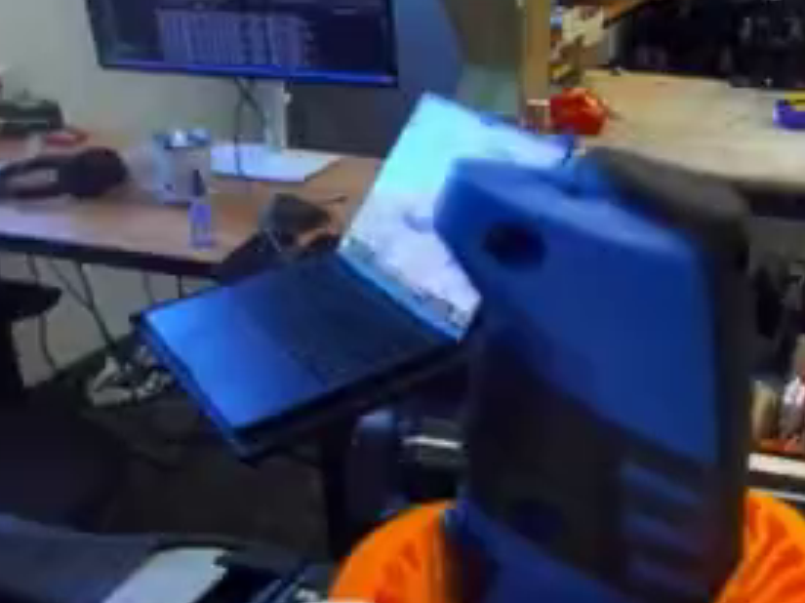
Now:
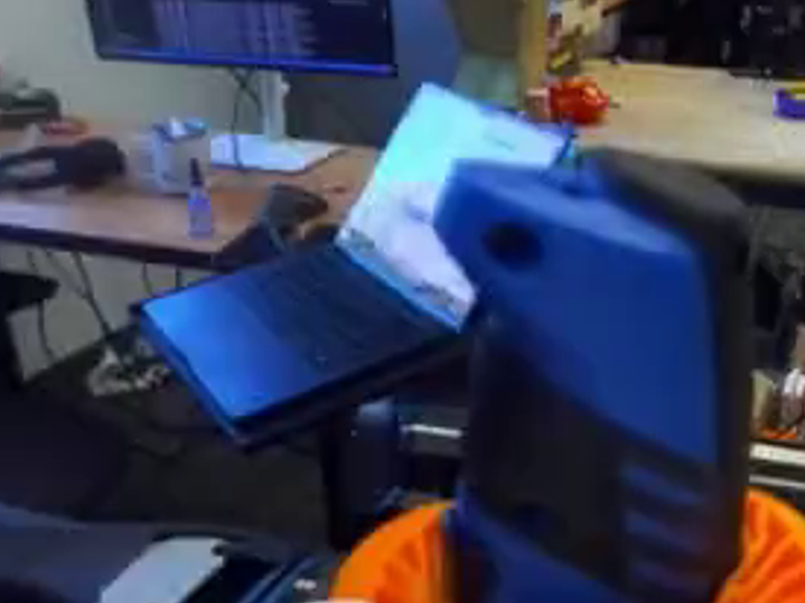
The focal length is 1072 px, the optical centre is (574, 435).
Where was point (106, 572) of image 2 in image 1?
[108, 582]
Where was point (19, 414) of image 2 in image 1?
[20, 423]
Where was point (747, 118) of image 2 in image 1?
[748, 128]
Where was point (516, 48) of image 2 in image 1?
[518, 58]
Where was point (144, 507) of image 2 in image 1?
[146, 517]
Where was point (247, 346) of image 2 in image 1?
[247, 355]
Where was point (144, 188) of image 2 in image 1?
[146, 198]
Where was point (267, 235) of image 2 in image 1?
[269, 245]
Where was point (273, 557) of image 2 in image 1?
[274, 568]
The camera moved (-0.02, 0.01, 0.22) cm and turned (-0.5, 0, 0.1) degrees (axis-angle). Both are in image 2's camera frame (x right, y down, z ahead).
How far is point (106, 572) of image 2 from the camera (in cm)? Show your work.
In image 1: (108, 582)
Lens distortion: small
Without the rotation = (108, 582) rotated by (0.5, 0, -0.1) degrees = (109, 573)
Disparity in x = 109 - 106 = 3 px, too small to triangulate
Depth by eye ≈ 39.4 cm
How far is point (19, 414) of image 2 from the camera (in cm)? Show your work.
In image 1: (20, 423)
Lens distortion: small
Without the rotation = (20, 423) rotated by (0.5, 0, -0.1) degrees = (20, 415)
Disparity in x = 20 - 19 = 1 px, too small to triangulate
Depth by eye ≈ 186.9 cm
